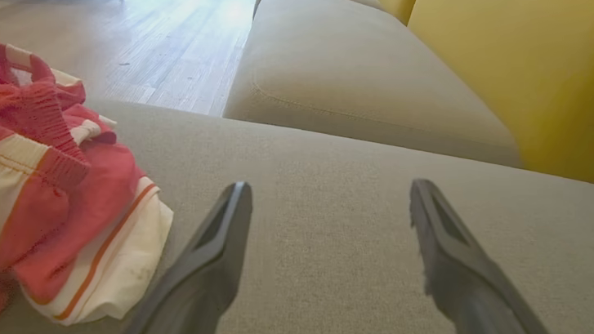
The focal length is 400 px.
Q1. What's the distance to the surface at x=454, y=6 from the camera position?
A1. Approximately 4.1 feet

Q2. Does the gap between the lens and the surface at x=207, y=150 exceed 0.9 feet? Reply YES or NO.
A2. YES

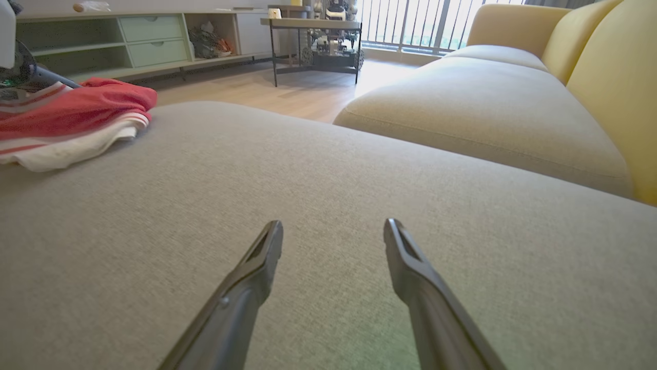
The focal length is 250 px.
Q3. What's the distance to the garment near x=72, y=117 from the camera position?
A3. Approximately 0.8 feet

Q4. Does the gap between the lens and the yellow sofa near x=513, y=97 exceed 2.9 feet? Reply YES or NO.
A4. NO

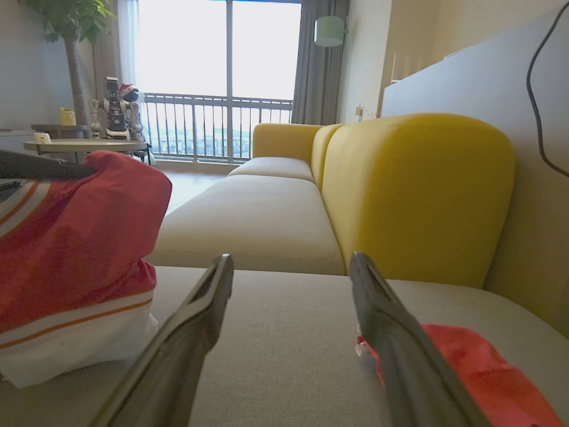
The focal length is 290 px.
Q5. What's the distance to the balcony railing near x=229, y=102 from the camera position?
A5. Approximately 13.5 feet

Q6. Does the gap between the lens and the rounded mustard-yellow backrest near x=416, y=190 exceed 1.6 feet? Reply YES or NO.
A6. YES

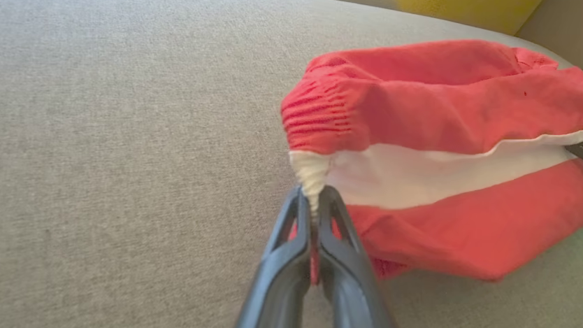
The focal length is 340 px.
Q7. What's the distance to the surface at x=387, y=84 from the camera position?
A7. Approximately 0.4 feet

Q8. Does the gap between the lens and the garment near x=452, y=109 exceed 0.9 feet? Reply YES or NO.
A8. NO

